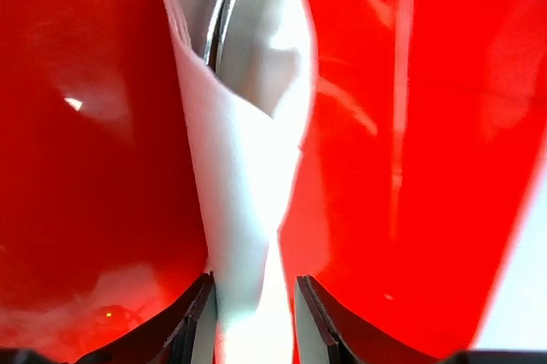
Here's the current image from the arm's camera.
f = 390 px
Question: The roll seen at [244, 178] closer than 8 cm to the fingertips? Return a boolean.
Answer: True

